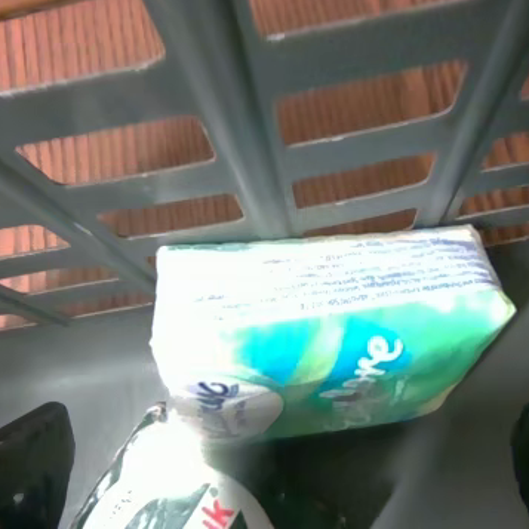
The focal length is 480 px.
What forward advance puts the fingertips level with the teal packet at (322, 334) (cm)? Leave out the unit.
0.7
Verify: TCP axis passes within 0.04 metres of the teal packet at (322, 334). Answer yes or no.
yes
